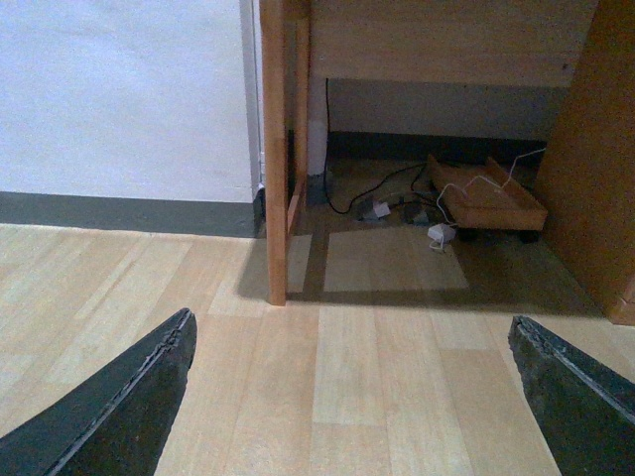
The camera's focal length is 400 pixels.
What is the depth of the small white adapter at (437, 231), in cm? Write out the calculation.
True size ≈ 6.9 cm
Edges: (429, 227), (451, 238)
Size in the image = √((451 − 429)² + (238 − 227)²) = 25 px
Distance from the camera = focal length × true size / size in the image = 400 × 6.9 / 25 = 110.4 cm
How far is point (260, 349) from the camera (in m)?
0.771
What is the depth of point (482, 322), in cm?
85.0
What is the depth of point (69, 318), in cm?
83.5
